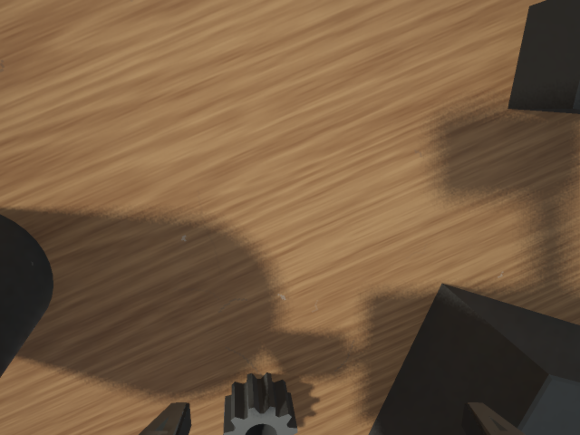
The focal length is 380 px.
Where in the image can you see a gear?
(259, 408)

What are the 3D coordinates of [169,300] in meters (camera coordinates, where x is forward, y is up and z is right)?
(0.144, -0.031, -0.046)

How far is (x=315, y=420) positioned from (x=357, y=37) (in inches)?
6.16

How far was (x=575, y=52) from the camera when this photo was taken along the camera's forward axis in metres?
0.11

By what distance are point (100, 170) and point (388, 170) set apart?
101 millimetres

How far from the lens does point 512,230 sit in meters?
0.15

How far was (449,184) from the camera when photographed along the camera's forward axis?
5.74 inches

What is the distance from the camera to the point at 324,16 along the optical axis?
124 mm

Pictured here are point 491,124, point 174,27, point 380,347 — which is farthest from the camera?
point 380,347

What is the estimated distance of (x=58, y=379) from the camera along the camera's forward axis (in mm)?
146

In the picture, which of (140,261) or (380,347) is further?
(380,347)

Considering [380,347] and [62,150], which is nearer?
[62,150]

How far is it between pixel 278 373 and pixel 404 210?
8.5cm

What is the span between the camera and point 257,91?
5.01 inches

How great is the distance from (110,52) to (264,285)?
0.311ft

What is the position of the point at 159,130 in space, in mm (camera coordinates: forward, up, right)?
(127, 29, -43)

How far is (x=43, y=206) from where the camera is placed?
0.420 ft

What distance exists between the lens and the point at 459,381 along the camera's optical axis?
0.13m
